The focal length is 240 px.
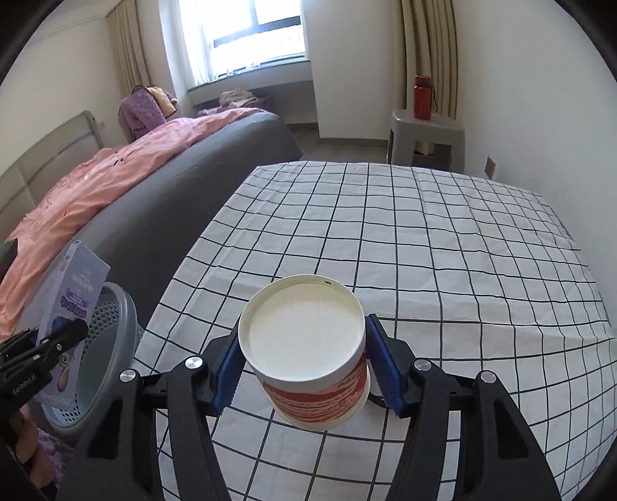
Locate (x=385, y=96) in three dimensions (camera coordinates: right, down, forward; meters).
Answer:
(0.558, -1.184, 1.373)

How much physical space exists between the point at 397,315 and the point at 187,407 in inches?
8.01

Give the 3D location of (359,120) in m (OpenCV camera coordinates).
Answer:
(0.392, -1.070, 1.593)

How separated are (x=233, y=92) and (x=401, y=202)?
2.162m

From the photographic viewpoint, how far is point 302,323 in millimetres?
92

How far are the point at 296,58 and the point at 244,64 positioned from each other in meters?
0.698

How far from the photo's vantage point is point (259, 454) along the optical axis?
0.139 metres

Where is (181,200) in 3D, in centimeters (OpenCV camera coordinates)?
(-33.4, -15.1, 54.8)

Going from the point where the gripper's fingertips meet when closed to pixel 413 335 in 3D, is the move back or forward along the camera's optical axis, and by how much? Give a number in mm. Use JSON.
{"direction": "forward", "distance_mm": 69}

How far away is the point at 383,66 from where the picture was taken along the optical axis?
3.926ft

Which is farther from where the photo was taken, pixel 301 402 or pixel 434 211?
pixel 434 211

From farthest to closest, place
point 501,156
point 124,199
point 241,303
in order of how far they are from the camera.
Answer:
1. point 501,156
2. point 124,199
3. point 241,303

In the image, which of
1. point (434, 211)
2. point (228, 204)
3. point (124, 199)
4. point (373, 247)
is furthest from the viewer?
point (124, 199)

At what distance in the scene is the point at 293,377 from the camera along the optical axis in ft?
0.248

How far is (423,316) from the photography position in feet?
0.680

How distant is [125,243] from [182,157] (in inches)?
13.55

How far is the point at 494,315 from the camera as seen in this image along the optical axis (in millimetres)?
190

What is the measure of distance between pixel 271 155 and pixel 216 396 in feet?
3.296

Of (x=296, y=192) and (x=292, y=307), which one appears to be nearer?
(x=292, y=307)

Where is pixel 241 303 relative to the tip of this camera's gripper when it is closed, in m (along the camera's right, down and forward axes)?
(-0.075, 0.013, 0.124)

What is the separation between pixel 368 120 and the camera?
1.565 m

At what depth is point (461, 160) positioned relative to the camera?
70.4 cm

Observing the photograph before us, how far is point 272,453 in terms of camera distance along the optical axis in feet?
0.462

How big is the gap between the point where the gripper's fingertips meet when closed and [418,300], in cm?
14.2

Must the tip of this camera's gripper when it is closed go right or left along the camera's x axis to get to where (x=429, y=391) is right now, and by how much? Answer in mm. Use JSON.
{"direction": "right", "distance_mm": 36}

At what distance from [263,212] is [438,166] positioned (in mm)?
878

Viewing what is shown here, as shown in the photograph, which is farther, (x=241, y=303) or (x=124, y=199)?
(x=124, y=199)
